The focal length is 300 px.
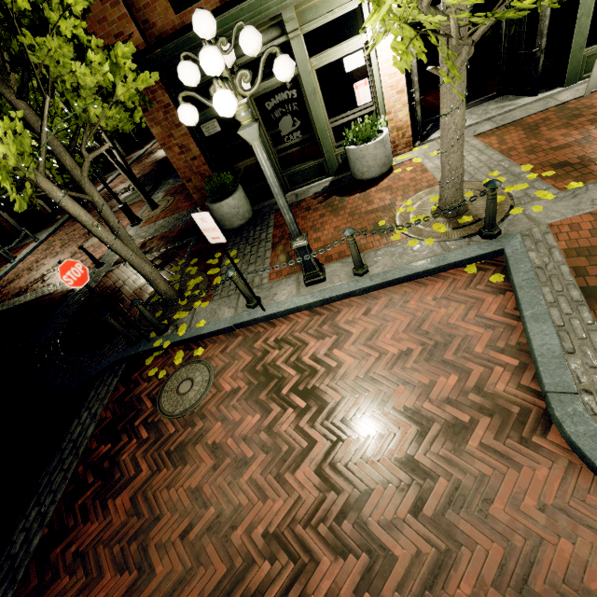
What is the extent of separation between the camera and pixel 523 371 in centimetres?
319

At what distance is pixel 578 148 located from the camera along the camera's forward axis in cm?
525

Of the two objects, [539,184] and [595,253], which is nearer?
[595,253]

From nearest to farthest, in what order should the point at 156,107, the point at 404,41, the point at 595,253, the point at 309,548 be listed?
the point at 404,41
the point at 309,548
the point at 595,253
the point at 156,107

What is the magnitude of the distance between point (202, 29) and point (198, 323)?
4252mm

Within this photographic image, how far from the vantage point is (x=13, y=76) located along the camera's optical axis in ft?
14.0

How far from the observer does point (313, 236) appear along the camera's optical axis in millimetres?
6402

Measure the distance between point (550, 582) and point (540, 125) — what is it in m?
7.69

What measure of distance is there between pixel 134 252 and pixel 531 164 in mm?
7613

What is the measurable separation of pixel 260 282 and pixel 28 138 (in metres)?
3.80

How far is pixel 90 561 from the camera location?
11.3ft

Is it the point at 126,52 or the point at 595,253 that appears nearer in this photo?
the point at 595,253

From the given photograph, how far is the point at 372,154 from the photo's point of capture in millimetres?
6676

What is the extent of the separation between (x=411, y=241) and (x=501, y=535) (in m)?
3.95

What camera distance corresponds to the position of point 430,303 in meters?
4.24

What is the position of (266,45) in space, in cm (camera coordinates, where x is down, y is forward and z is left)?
(-526, 620, 67)

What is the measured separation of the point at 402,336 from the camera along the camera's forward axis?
13.2 feet

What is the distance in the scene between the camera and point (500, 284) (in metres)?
4.04

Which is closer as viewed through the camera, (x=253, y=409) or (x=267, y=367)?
(x=253, y=409)

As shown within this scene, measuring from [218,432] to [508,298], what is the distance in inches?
166

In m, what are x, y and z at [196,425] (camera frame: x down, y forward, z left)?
(1.81, 4.23, 1.45)

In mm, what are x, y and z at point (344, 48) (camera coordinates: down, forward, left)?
(-5231, 6258, -968)

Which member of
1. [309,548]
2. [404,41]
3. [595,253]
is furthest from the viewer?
[595,253]
